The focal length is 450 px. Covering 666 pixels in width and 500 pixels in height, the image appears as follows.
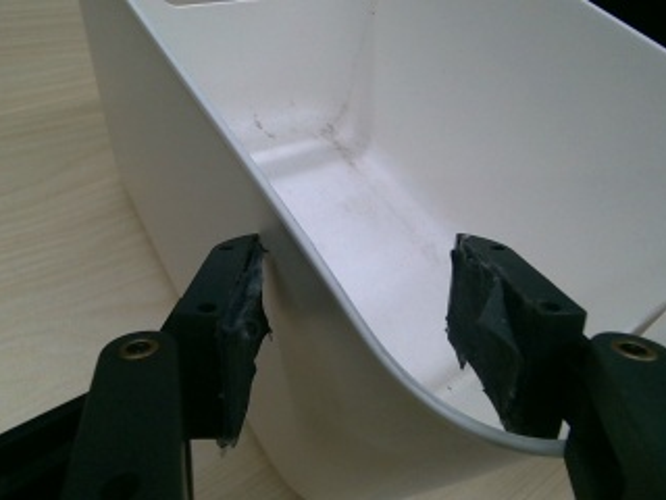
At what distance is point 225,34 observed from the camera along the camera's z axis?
261 millimetres

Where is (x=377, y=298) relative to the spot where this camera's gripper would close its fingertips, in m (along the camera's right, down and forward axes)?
(0.018, 0.020, 0.138)

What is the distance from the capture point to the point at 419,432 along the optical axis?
7.9 centimetres

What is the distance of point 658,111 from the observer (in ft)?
0.657

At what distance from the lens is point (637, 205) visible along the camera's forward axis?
0.212 meters

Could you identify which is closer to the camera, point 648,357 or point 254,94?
point 648,357

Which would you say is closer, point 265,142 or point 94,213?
point 94,213

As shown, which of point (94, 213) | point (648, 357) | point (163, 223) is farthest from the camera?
point (94, 213)

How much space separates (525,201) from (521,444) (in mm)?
207

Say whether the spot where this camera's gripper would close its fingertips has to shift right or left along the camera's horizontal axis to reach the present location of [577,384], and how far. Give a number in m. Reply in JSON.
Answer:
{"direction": "right", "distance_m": 0.031}

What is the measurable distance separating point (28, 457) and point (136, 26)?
0.132m

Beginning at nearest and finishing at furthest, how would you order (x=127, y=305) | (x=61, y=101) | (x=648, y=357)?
(x=648, y=357) → (x=127, y=305) → (x=61, y=101)

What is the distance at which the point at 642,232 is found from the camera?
0.701 feet

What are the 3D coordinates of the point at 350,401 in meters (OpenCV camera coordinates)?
(0.003, 0.030, 0.091)

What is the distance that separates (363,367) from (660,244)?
0.629ft

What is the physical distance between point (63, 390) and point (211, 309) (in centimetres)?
16.7

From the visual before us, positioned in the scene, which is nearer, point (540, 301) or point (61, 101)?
point (540, 301)

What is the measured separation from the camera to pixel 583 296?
236 mm

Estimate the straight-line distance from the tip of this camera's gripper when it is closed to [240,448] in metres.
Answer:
0.125

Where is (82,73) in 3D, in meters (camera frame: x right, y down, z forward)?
(-0.191, -0.134, 0.337)

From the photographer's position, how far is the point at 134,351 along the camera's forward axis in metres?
0.067

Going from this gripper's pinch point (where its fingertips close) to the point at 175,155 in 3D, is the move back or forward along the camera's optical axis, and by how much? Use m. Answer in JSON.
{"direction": "forward", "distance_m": 0.042}

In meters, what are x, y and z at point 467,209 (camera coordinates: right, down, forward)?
(0.083, -0.025, 0.282)

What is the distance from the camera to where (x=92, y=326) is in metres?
0.218

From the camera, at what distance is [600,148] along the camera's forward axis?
220 mm

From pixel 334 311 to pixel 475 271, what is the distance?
2.9 centimetres

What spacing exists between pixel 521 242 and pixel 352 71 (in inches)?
6.25
